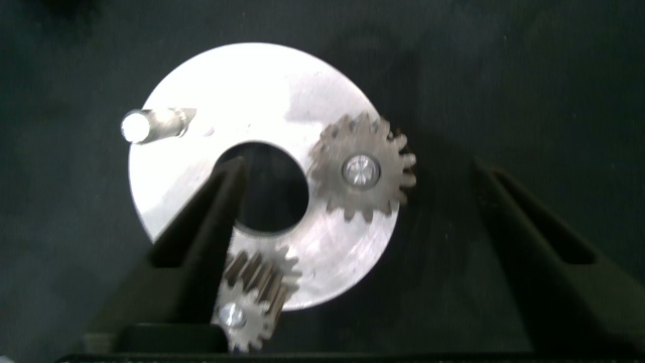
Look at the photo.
Input: I'm curious how wide the bare pin is. Tell me briefly.
Output: Close to 1.3 centimeters.
Input: In the real world, how long is the bare pin? Tell me briefly.
Output: around 3.0 centimeters
Input: Which is nearer to us in this shot, the disc or the bare pin? Answer in a sentence.
Output: That would be the bare pin.
